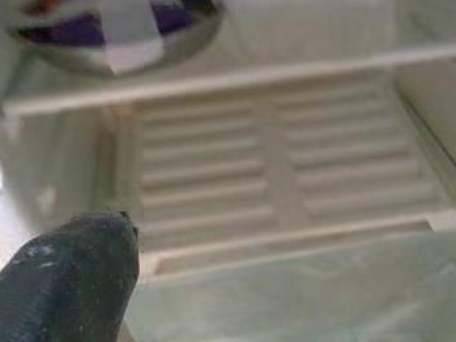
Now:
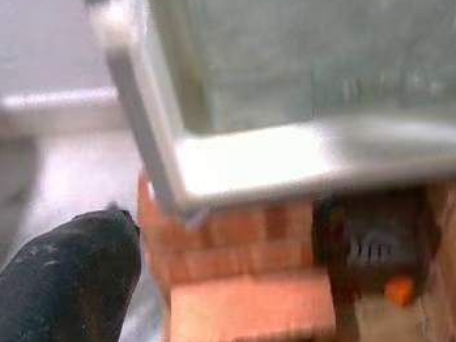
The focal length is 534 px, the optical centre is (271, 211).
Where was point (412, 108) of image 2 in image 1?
out of view
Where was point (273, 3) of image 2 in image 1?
[223, 312]
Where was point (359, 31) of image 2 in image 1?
[308, 320]
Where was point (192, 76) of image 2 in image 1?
out of view
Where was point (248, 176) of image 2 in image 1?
out of view
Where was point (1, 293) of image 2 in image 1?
on the gripper
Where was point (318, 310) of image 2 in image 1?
out of view
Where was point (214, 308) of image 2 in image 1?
out of view
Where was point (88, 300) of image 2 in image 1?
on the gripper
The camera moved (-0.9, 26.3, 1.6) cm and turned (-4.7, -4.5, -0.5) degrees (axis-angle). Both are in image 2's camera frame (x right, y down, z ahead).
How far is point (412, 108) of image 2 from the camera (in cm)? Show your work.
In image 1: out of view, so can't triangulate
Depth by eye ≈ 63.5 cm
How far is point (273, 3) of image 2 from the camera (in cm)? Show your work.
In image 1: (223, 312)
Lens distortion: small
With the camera's turn undone = (223, 312) rotated by (4.7, 4.5, 0.5) degrees = (265, 267)
Disparity in y = 267 − 3 = 264 px
Pixels from centre = 267 − 211 = 56 px
Depth = (focal length × move down − pixels from centre × move ahead) ÷ disparity = (534 × 26.3 − 56 × 1.6) ÷ 264 = (14044.2 − 89.6) ÷ 264 = 13954.6 ÷ 264 = 52.9 cm
